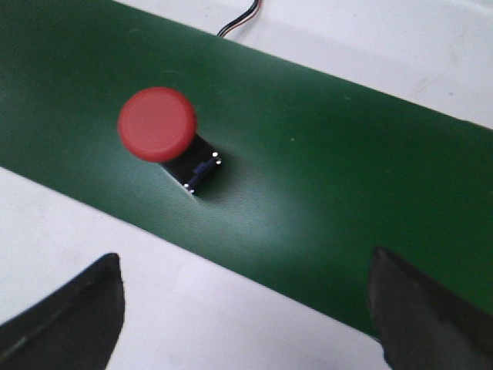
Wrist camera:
To face the red button head-on, the hand should translate 4.2 centimetres left and 3.5 centimetres up.
Along the tool axis, the red button sits beyond the tool tip by 6.9 centimetres.
